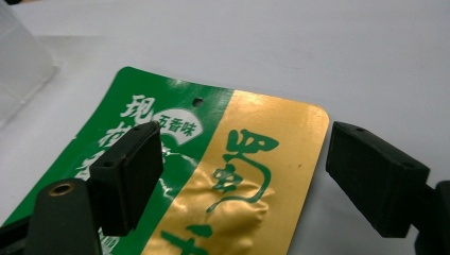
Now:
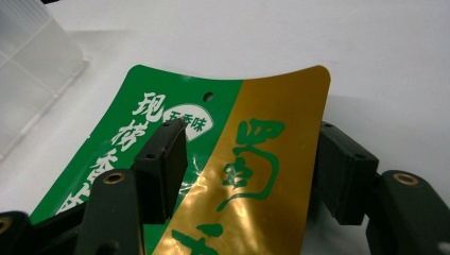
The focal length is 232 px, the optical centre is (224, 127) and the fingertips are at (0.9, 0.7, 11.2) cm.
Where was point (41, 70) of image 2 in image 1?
[8, 75]
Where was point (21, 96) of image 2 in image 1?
out of view
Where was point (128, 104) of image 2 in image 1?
[116, 106]
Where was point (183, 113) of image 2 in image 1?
[172, 117]
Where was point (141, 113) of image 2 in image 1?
[130, 115]
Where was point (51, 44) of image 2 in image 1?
[19, 48]
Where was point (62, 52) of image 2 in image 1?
[30, 57]
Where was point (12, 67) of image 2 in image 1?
out of view
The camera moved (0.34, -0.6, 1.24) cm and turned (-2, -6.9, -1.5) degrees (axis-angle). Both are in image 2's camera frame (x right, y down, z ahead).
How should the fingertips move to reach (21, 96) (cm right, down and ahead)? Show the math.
Match in image 1: out of view, so can't triangulate
Depth by eye ~ 21.2 cm
Right of the camera ~ -18.8 cm
Down from the camera ~ -2.9 cm
Offset = (right, down, depth) - fingertips = (-18.8, -2.9, 21.2) - (0.9, 0.7, 11.2) = (-19.7, -3.6, 10.0) cm
Between the fingers? no
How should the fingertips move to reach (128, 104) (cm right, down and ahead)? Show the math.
Match in image 1: (116, 106)
Lens distortion: too large to triangulate
Depth by eye ~ 17.6 cm
Right of the camera = (x - centre x) * depth / focal length = (128 - 224) * 17.6 / 232 = -7.3 cm
Down from the camera = (y - centre y) * depth / focal length = (104 - 127) * 17.6 / 232 = -1.7 cm
Offset = (right, down, depth) - fingertips = (-7.3, -1.7, 17.6) - (0.9, 0.7, 11.2) = (-8.2, -2.4, 6.4) cm
Between the fingers? no
